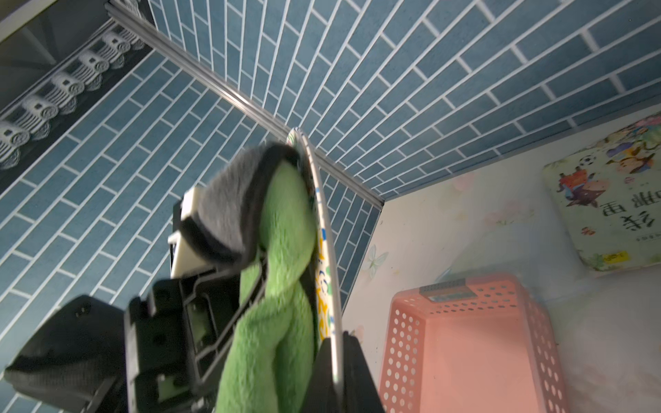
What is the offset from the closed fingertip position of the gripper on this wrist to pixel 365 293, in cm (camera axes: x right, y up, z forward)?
(9.0, -16.1, 56.7)

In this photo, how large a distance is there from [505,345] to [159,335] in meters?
0.395

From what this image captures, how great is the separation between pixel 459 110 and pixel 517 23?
0.152m

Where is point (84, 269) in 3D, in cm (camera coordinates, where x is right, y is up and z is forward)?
(-55.0, -11.3, 51.0)

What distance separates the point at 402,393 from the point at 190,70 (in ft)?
2.884

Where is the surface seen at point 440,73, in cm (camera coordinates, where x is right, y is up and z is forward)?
(19.5, 23.9, 42.2)

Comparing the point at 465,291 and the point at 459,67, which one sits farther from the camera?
the point at 459,67

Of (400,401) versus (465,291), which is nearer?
(465,291)

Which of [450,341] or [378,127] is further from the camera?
[378,127]

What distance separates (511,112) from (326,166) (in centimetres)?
50.6

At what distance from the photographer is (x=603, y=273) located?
0.273 metres

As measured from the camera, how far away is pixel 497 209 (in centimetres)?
43.7

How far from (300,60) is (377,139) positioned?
26.2cm

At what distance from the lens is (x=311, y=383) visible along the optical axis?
0.227ft

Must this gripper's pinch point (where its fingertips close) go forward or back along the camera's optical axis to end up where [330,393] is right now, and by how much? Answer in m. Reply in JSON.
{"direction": "back", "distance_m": 0.030}

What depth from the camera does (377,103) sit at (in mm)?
532

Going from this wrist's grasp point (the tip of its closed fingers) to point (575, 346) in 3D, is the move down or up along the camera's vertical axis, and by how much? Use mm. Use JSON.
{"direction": "down", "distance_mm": 90}

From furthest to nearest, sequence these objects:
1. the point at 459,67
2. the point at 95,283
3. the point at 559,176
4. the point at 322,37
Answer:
the point at 95,283
the point at 322,37
the point at 459,67
the point at 559,176

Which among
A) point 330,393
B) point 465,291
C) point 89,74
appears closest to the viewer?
point 330,393

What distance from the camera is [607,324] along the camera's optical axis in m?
0.251

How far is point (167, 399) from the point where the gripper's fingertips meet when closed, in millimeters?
105

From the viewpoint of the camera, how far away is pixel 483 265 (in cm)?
40.6

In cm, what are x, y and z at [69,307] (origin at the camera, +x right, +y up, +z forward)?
(-18.5, -6.1, 16.1)

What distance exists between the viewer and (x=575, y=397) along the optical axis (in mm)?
245

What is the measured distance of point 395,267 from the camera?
2.001 ft

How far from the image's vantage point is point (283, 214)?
0.108 m

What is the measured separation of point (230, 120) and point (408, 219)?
23.50 inches
